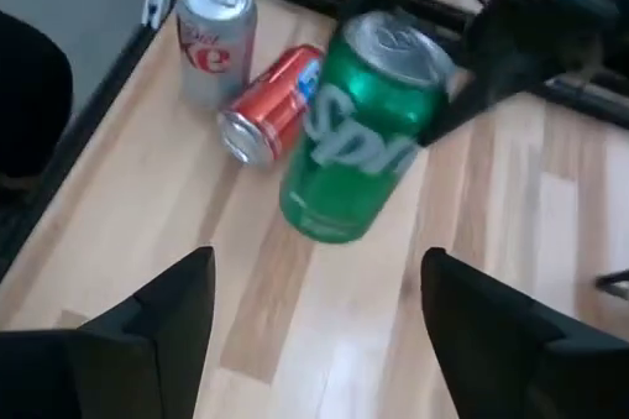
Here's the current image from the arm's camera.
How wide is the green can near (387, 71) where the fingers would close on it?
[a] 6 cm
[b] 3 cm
a
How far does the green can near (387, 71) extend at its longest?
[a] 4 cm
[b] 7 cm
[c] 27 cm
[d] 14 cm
d
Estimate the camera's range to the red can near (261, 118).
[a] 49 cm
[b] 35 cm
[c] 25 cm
b
